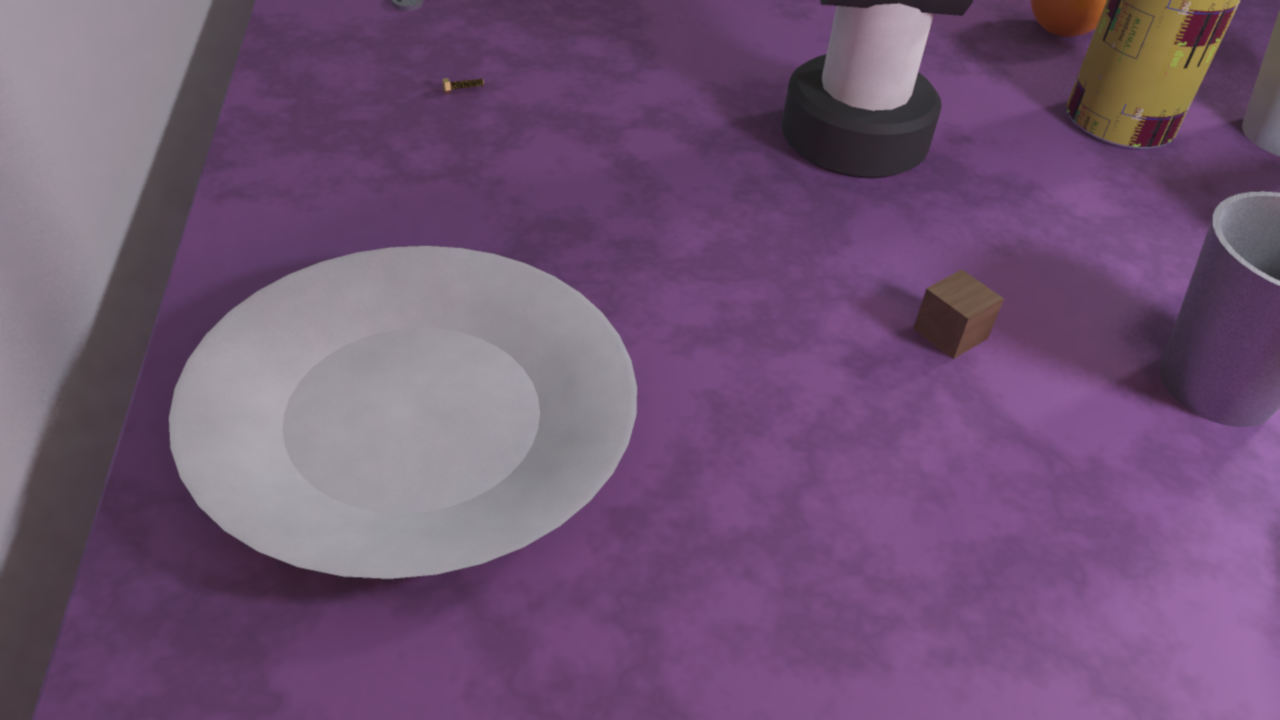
<question>Depth order question: does the spot at (454,479) come after the bolt at (461,84) going away from the camera?
1. No
2. Yes</question>
<answer>1</answer>
<question>How far would I have to move to get from the spot at (739,44) to the plate at (403,412) in a straight line?
1. 9.5 inches
2. 15.0 inches</question>
<answer>2</answer>
<question>Give the 3D distance separating the cube at (957,313) and the bolt at (461,84).
1. 5.1 inches
2. 8.1 inches
3. 20.1 inches
4. 12.7 inches</question>
<answer>4</answer>
<question>For this image, determine the depth of the plate at (403,412).
1. 39.1 inches
2. 85.6 inches
3. 8.2 inches
4. 17.9 inches</question>
<answer>4</answer>
<question>camera-to-spot at (739,44) minus camera-to-cube at (957,313)?
1. 8.6 inches
2. 14.4 inches</question>
<answer>1</answer>
<question>What's the camera's distance to the spot at (957,164)?
1. 11.5 inches
2. 24.7 inches
3. 52.8 inches</question>
<answer>2</answer>
<question>Check whether the distance from the camera to the spot at (685,403) exceeds 30 inches.
1. No
2. Yes</question>
<answer>1</answer>
